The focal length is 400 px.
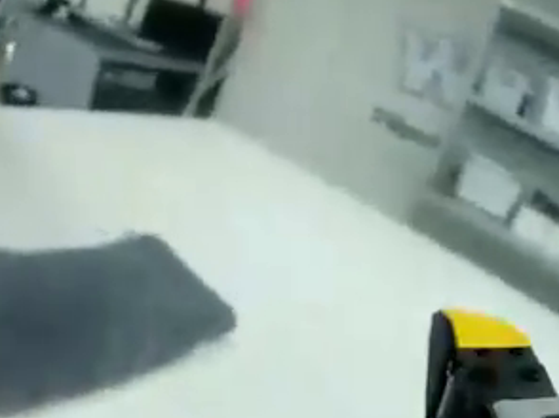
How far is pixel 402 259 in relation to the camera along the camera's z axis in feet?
2.84

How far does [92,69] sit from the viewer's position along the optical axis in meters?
2.05

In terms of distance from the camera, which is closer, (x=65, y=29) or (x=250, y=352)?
(x=250, y=352)

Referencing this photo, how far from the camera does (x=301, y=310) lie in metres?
0.53

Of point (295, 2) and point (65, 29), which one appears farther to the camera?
point (295, 2)

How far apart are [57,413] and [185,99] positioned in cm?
287.7

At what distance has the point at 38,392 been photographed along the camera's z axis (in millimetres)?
237

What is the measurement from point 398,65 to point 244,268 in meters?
2.44

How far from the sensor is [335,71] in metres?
2.75

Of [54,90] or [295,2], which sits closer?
[54,90]

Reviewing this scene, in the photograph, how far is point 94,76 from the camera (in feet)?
6.78

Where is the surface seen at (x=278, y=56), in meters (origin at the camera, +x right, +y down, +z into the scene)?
(0.017, -1.092, 2.759)

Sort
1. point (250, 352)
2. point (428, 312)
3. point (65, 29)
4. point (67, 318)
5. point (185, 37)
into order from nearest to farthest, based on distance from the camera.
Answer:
1. point (67, 318)
2. point (250, 352)
3. point (428, 312)
4. point (65, 29)
5. point (185, 37)

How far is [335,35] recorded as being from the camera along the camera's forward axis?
2.63 m

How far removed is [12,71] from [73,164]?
7.970ft

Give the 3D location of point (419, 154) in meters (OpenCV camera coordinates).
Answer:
(0.968, -0.331, 2.641)

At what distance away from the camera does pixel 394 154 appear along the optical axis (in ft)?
8.89

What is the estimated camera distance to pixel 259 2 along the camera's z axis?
271.1cm

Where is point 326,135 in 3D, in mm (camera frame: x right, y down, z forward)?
(343, -515, 2866)

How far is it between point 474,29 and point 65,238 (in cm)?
276.1

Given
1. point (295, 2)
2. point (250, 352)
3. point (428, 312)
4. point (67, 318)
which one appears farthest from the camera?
point (295, 2)

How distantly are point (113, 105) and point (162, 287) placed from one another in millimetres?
2249

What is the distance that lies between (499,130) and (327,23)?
1.41 m
